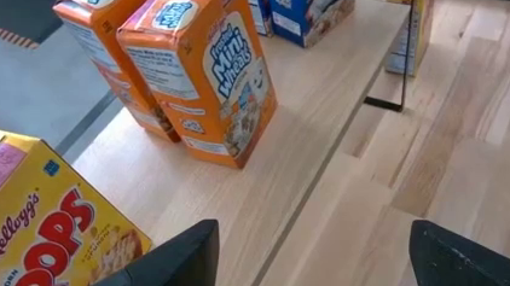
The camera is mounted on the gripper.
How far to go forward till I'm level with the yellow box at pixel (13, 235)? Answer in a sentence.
I'd say 6.2 cm.
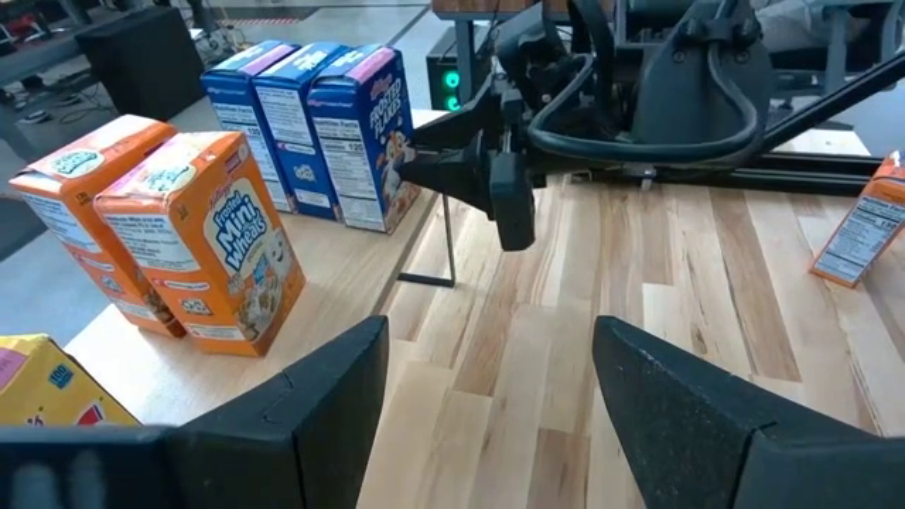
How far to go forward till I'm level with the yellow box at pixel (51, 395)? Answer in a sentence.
I'd say 3.2 cm.
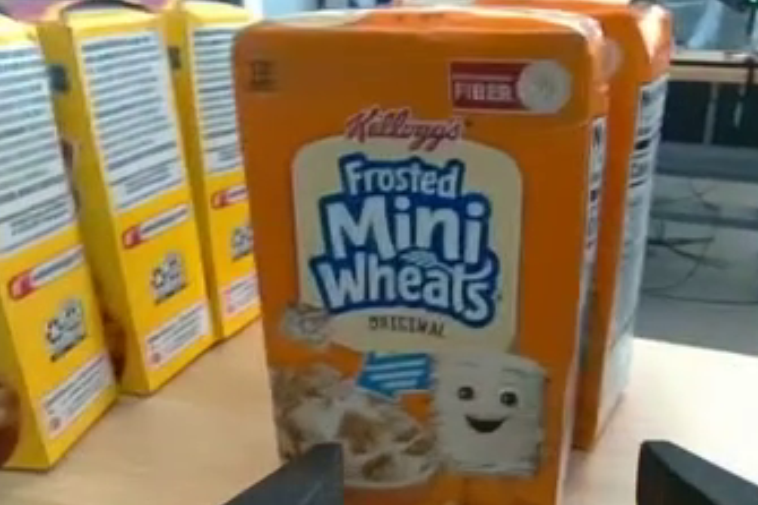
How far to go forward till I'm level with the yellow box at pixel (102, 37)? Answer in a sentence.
I'd say 13.2 cm.
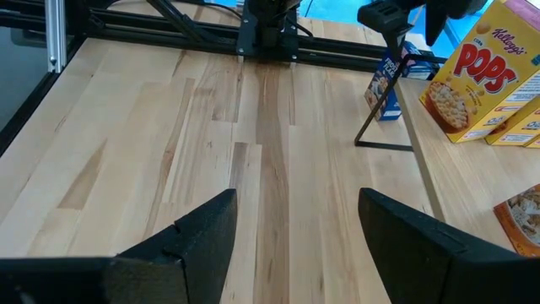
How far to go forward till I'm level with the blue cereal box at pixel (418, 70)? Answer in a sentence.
I'd say 34.0 cm.
